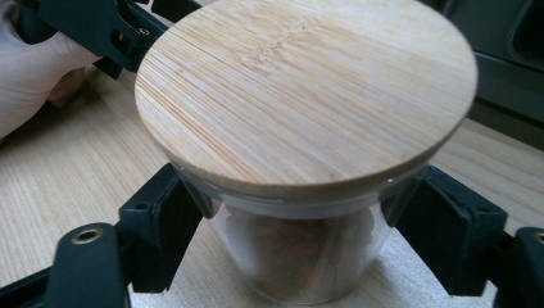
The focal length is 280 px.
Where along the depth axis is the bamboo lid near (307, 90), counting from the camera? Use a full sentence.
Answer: From where the picture was taken, the bamboo lid near (307, 90) is about 0.054m away.
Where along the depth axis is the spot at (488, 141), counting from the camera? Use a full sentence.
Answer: From where the picture was taken, the spot at (488, 141) is about 0.143m away.
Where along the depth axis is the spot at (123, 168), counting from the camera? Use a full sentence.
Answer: From where the picture was taken, the spot at (123, 168) is about 0.156m away.
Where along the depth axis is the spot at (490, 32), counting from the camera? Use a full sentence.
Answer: From where the picture was taken, the spot at (490, 32) is about 0.131m away.
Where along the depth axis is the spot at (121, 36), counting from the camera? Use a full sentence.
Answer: From where the picture was taken, the spot at (121, 36) is about 0.135m away.
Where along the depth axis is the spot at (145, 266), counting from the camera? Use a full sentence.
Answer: From where the picture was taken, the spot at (145, 266) is about 0.068m away.
